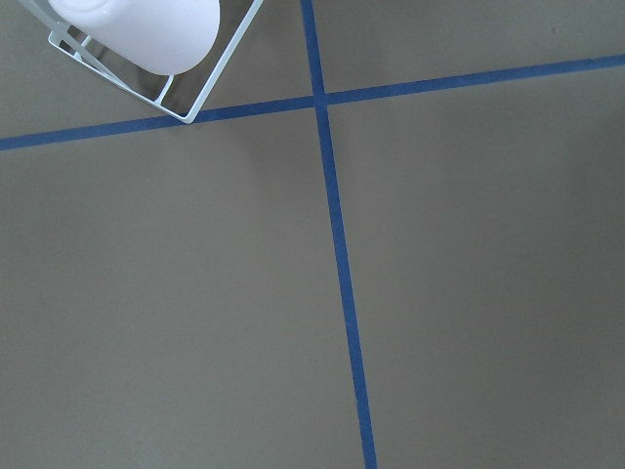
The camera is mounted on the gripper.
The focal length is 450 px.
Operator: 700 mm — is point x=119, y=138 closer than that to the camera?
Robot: yes
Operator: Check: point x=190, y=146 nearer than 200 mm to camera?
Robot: no
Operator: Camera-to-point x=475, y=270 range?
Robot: It's 378 mm away.
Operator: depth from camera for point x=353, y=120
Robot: I'd estimate 381 mm.
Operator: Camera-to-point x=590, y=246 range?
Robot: Its depth is about 379 mm.
